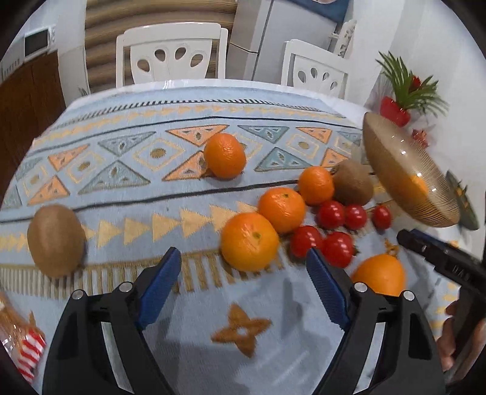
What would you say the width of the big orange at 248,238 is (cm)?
4

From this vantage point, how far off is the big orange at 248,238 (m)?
0.12

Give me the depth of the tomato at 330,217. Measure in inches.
7

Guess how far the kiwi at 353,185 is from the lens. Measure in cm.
17

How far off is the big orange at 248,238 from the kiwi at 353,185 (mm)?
130

